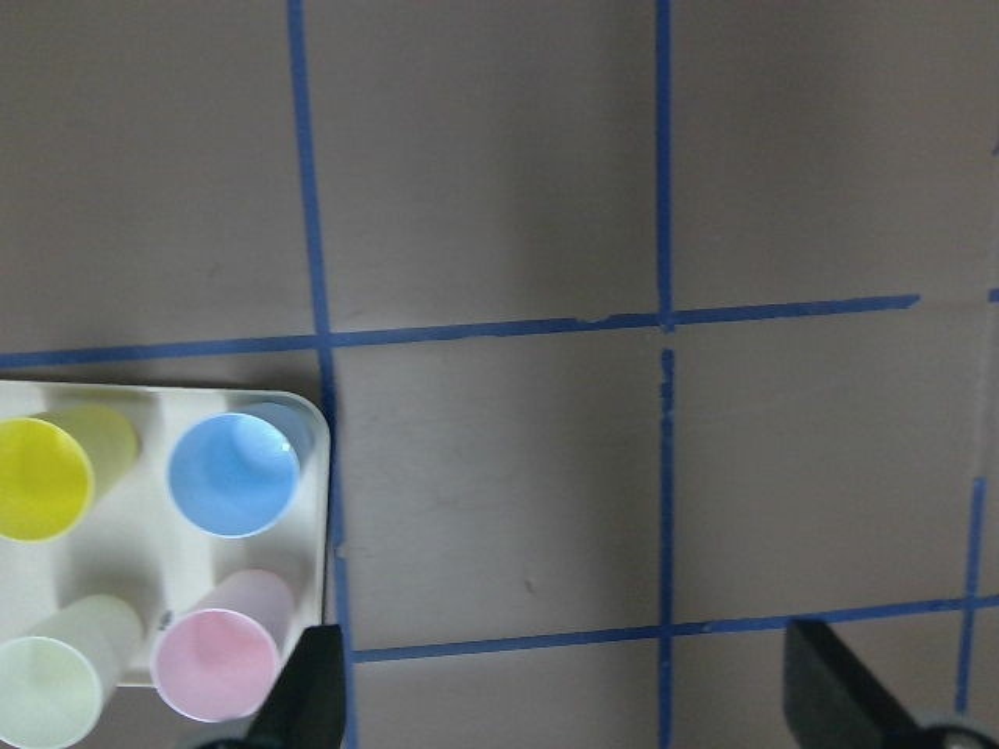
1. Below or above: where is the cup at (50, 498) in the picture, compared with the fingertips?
Above
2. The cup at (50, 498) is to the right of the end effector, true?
Nope
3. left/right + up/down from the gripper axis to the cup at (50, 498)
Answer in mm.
303 millimetres left, 53 millimetres down
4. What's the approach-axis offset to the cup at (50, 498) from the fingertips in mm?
293 millimetres
